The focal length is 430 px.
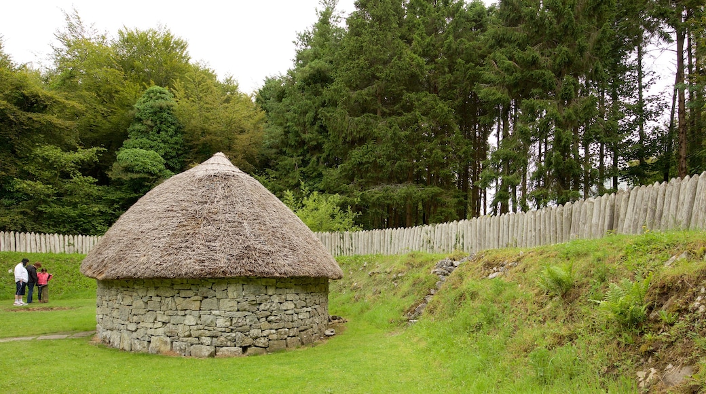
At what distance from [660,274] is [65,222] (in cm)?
2770

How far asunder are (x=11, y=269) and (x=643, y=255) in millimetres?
23037

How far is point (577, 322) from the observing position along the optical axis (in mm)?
6531

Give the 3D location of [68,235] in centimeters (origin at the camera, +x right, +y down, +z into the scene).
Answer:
(-1454, 196, 2178)

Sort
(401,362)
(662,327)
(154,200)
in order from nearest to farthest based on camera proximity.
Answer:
(662,327) < (401,362) < (154,200)

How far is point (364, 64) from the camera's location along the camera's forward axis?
2450cm

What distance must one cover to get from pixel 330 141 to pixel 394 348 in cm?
1865

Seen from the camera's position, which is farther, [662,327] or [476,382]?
[476,382]

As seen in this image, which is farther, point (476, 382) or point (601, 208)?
point (601, 208)

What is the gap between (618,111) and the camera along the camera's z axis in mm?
20047

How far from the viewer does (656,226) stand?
773cm

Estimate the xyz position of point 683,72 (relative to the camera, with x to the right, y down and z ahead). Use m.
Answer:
(14.59, -5.50, 18.84)

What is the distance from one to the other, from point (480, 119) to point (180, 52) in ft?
89.0

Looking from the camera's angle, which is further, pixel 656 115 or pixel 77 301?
pixel 656 115

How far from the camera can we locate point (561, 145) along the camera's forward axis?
1888cm

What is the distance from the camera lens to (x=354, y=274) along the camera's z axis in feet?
57.1

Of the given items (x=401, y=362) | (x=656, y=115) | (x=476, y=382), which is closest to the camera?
(x=476, y=382)

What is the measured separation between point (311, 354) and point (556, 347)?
18.8 ft

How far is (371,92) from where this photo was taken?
24.8 m

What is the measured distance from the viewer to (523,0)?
2152 centimetres

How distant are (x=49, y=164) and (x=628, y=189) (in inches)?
1122

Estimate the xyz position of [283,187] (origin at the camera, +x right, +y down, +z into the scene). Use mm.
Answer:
(-4652, -613, 28516)

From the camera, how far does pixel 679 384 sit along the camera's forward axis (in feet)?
14.6
